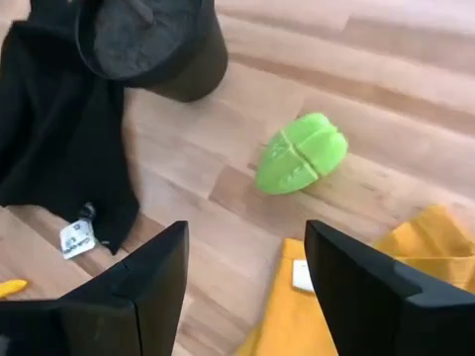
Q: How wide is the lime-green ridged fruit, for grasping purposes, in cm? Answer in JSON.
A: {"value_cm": 4.9}
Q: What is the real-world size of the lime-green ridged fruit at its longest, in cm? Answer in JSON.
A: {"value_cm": 7.4}
